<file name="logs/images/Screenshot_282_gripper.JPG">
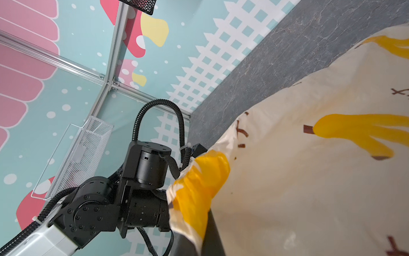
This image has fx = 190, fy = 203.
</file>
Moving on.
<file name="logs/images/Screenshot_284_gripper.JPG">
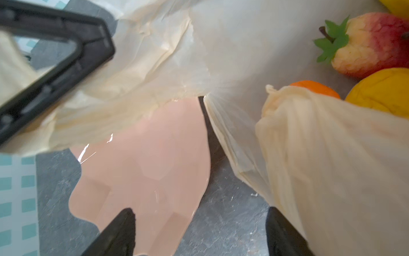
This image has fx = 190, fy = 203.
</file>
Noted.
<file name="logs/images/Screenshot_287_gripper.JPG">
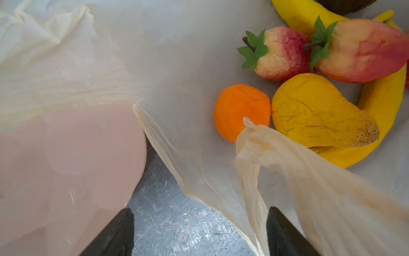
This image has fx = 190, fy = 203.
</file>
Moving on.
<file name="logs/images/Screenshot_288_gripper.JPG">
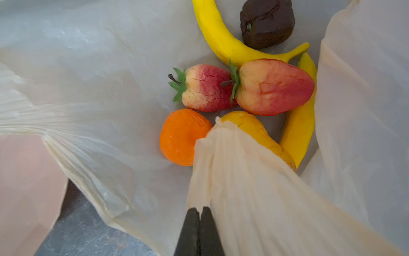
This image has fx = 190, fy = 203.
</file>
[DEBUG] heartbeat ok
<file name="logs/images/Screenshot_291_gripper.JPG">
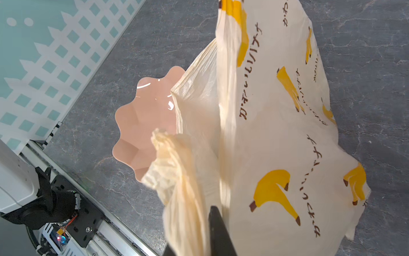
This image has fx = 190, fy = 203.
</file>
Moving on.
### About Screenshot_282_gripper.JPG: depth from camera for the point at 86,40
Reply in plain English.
About 28.0 inches.

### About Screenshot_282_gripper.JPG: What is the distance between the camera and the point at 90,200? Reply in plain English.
That's 10.9 inches.

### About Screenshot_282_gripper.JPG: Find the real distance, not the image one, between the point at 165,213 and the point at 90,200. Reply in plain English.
Looks like 4.5 inches.

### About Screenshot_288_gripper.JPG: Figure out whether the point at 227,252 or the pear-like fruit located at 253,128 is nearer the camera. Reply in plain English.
The point at 227,252 sits closer.

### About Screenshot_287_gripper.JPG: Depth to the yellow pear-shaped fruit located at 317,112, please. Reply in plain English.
It's roughly 6.6 inches from the lens.

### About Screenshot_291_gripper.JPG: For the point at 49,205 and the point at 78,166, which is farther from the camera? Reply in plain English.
The point at 78,166 lies farther out.

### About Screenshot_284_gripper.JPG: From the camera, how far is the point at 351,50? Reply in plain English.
Close to 6.0 inches.

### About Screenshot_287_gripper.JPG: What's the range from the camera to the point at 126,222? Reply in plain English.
Estimated at 3.5 inches.

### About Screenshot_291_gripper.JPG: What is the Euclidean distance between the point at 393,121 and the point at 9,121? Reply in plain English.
Estimated: 37.0 inches.

